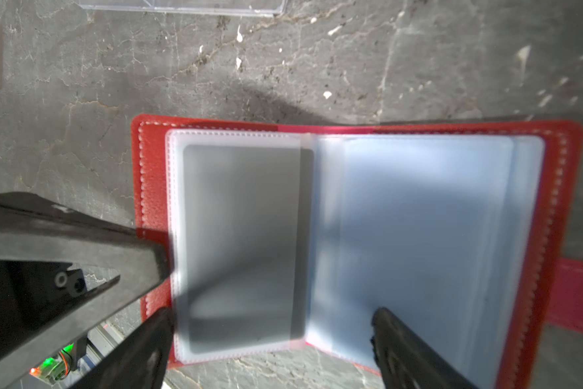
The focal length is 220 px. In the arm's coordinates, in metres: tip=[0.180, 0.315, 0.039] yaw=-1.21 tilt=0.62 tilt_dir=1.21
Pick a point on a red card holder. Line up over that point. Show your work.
Red card holder: at (515, 374)
Spot straight below the gripper: (280, 307)
Error right in the image ≈ 0.084 m
Error up in the image ≈ -0.008 m
Image right, in the arm's axes = (cos(yaw), sin(yaw)) = (cos(-1.21), sin(-1.21)) = (0.353, -0.936)
Image up, in the arm's axes = (-sin(yaw), cos(yaw)) = (0.936, 0.353)
Move = error right * image right + error up * image up = 0.084 * (0.353, -0.936) + (-0.008) * (0.936, 0.353) = (0.022, -0.081) m
Target = tip + move = (0.180, 0.315) + (0.022, -0.081) = (0.202, 0.234) m
Length of the move = sqrt(0.022^2 + (-0.081)^2) = 0.084 m
Lined up before moving (within 0.02 m)? 0.084 >= 0.02, so no
